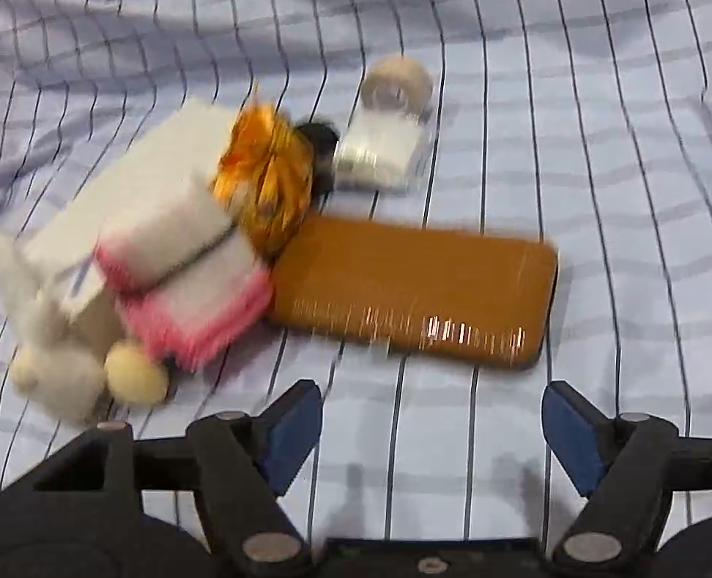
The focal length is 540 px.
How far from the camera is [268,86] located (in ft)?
1.521

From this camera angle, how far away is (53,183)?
44.2 centimetres

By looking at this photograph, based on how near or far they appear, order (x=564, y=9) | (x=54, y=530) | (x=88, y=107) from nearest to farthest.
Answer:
1. (x=54, y=530)
2. (x=564, y=9)
3. (x=88, y=107)

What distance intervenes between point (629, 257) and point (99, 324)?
293 mm

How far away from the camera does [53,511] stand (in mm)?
61

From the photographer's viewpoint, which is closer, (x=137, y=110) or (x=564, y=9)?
(x=564, y=9)

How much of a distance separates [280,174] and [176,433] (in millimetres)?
150

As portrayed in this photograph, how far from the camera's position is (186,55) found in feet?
1.482

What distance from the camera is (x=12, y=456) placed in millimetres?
284

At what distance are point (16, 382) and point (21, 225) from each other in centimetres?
21.8

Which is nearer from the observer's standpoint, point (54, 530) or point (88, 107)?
point (54, 530)

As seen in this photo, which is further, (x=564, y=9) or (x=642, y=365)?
(x=564, y=9)

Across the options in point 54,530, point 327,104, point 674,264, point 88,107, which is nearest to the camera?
point 54,530

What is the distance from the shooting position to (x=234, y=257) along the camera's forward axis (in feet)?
0.865

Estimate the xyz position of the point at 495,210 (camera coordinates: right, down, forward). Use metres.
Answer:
(0.084, -0.048, 0.321)

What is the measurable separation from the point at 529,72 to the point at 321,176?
7.53 inches

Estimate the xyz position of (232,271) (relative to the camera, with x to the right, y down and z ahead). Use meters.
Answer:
(-0.060, -0.008, 0.263)

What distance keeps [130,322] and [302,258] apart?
0.333 feet

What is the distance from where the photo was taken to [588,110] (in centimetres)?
35.9

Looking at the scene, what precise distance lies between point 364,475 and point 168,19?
0.403 metres

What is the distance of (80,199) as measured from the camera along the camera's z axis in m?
0.332

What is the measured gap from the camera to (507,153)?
0.353 meters

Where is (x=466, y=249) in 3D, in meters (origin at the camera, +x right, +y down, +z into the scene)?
(0.057, -0.020, 0.280)
